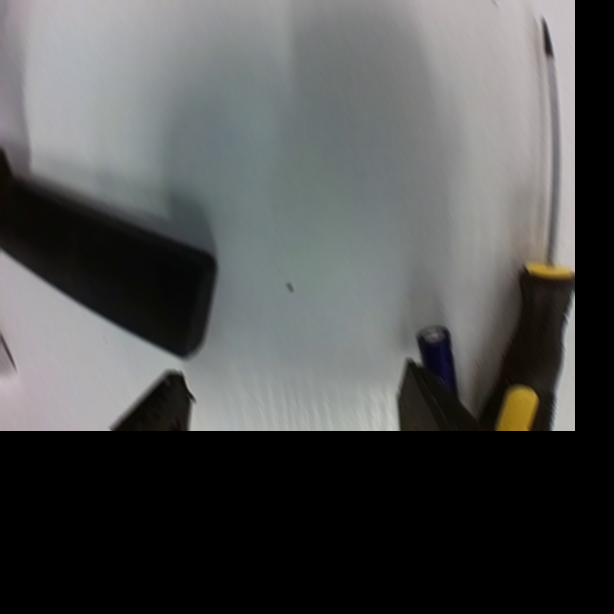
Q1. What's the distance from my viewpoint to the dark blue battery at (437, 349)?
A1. 9.1cm

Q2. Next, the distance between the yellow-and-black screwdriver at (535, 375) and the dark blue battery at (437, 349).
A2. 3.1cm

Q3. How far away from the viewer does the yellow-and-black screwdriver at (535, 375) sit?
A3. 7.5cm

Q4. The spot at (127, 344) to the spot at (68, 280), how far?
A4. 3.6cm

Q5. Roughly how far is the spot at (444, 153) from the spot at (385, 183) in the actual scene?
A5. 2.0cm

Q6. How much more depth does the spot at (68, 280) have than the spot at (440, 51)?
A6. 2.8cm

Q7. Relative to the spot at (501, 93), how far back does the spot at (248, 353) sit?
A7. 2.8cm

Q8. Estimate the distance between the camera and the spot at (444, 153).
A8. 9.4cm

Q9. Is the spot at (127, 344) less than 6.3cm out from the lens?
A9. no

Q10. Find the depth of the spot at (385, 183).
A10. 10.0cm

